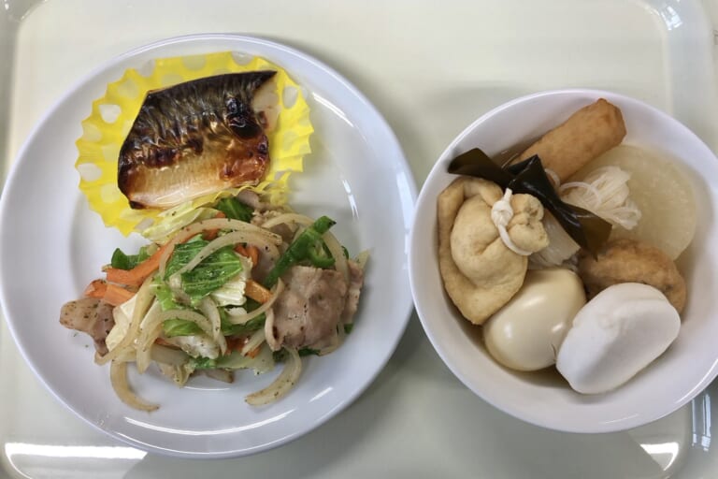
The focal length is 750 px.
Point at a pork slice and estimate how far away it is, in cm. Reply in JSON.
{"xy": [308, 307], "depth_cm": 38.1}
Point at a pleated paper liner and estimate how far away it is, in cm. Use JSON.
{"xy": [125, 113], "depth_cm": 42.1}
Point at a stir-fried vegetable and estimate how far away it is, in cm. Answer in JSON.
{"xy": [212, 297], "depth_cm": 39.0}
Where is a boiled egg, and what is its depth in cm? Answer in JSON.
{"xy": [535, 320], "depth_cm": 32.6}
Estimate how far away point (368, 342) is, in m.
0.386
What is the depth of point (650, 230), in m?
0.344
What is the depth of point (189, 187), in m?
0.417
